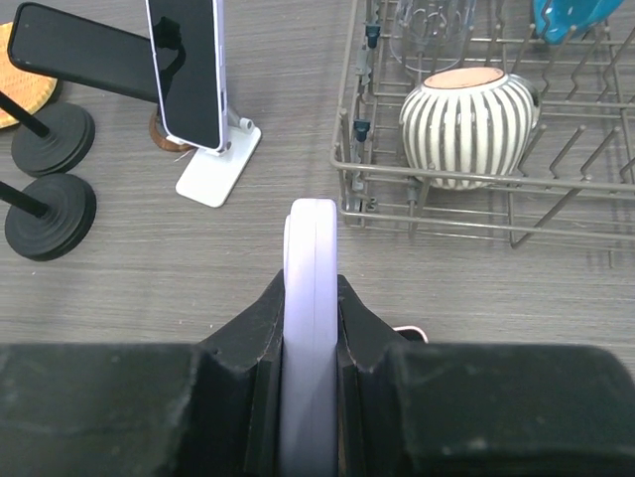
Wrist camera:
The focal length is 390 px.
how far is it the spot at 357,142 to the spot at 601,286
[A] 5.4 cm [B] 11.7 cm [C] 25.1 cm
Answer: C
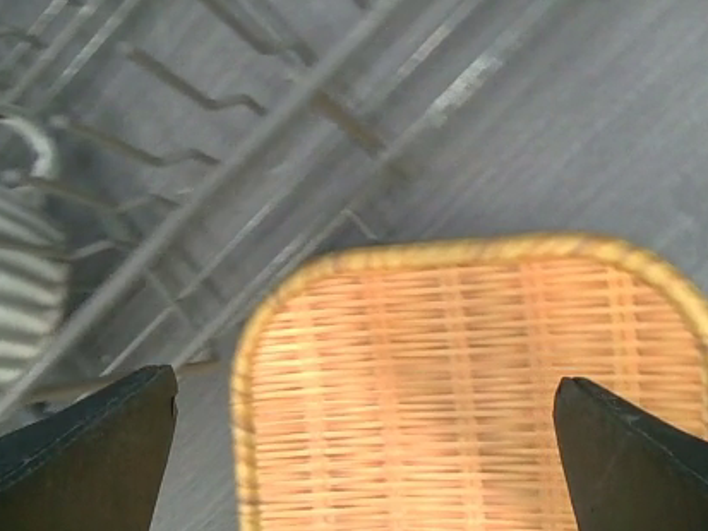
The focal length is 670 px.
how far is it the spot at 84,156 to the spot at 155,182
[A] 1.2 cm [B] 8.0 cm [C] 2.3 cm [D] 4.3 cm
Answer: D
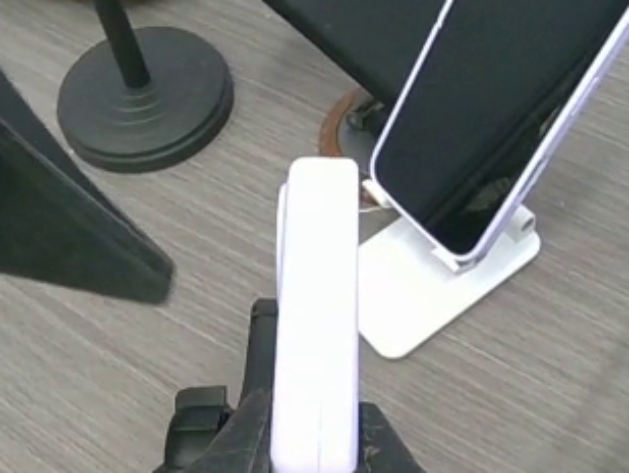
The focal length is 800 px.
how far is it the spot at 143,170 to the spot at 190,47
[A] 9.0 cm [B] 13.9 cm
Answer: A
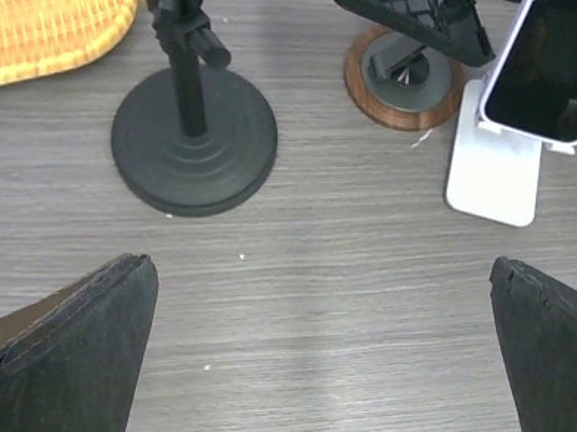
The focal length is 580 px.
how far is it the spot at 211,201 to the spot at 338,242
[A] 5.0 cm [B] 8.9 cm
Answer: B
